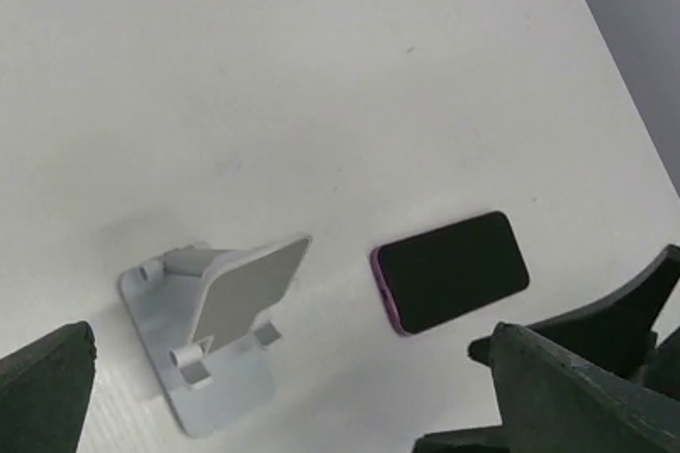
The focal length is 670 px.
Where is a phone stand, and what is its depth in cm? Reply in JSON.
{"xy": [199, 301], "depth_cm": 31.0}
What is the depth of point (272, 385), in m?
0.43
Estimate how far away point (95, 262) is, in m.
0.39
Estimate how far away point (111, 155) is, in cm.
41.2
